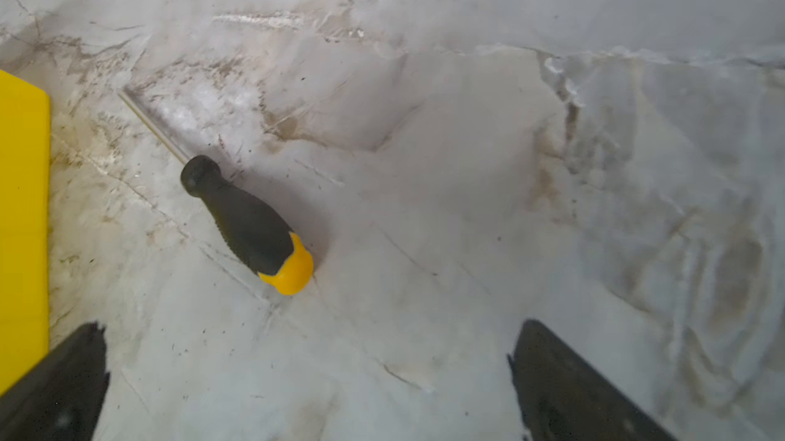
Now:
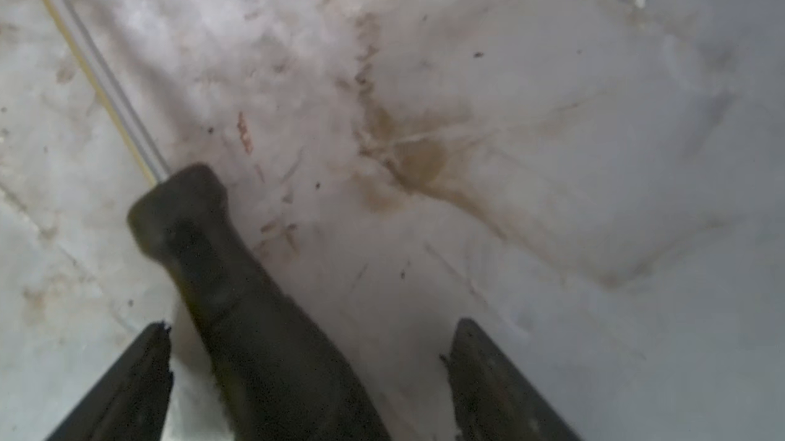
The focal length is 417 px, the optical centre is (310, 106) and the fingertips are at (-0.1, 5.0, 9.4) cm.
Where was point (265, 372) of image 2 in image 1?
[227, 215]
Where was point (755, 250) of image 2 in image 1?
[434, 113]
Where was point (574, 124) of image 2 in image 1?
[345, 90]
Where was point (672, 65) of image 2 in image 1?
[379, 52]
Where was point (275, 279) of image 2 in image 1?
[239, 188]
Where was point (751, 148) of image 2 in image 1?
[421, 71]
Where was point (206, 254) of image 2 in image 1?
[207, 180]
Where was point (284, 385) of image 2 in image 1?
[234, 217]
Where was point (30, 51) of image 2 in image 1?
[146, 140]
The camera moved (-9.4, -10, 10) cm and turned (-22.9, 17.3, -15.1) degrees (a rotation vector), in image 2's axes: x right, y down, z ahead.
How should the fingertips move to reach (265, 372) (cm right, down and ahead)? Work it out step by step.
In image 1: (227, 215)
Lens distortion: small
Without the rotation = (227, 215) rotated by (22.9, -17.3, 15.1) degrees = (79, 3)
Shift in y = 3 - 372 = -369 px
Pixels from centre = 3 - 106 = -103 px
Depth = (focal length * move down - pixels from centre * move ahead) / shift = (417 * (-10) - (-103) * 10) / (-369) = (-4170 - (-1030)) / (-369) = -3140 / (-369) = 8.5 cm
Right of the camera: about -0.9 cm
Down from the camera: about 5.1 cm
From the fingertips = (right, down, depth) - fingertips = (-0.9, 5.1, 8.5) - (-0.1, 5.0, 9.4) = (-0.8, 0.1, -0.9) cm
Between the fingers? yes
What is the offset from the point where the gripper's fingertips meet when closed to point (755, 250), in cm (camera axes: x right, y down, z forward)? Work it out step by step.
In image 1: (434, 113)
Lens distortion: small
Without the rotation = (434, 113) rotated by (22.9, -17.3, 15.1) degrees = (324, -41)
Shift in x = 324 - 755 = -431 px
Pixels from centre = 324 - 310 = 14 px
Depth = (focal length * move right - pixels from centre * move ahead) / shift = (417 * (-9.4) - 14 * 10) / (-431) = (-3919.8 - 140) / (-431) = -4059.8 / (-431) = 9.4 cm
Right of the camera: about 10.1 cm
Down from the camera: about 3.1 cm
From the fingertips = (right, down, depth) - fingertips = (10.1, 3.1, 9.4) - (-0.1, 5.0, 9.4) = (10.2, -1.9, 0.0) cm
Between the fingers? no
